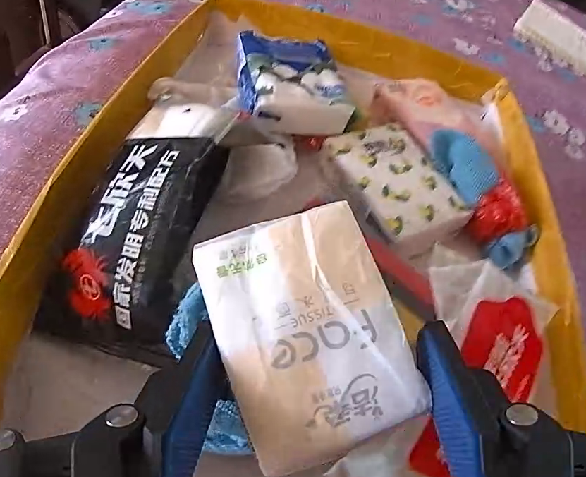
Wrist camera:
Point [338, 423] and point [460, 242]: which is further from the camera?
Answer:
point [460, 242]
which is nearer, point [364, 91] or point [56, 445]
Answer:
point [56, 445]
how far is it point [364, 91] to point [486, 37]
(Unit: meters) Number only.
Answer:
0.256
depth check: point [486, 37] vs point [462, 448], which is farther
Answer:
point [486, 37]
How far are point [460, 242] and point [462, 448] from each other? (Unit: meters) Number only.
Answer:
0.166
Distance of point [117, 355] from the lens? (Unit: meters) Number only.
Answer:
0.154
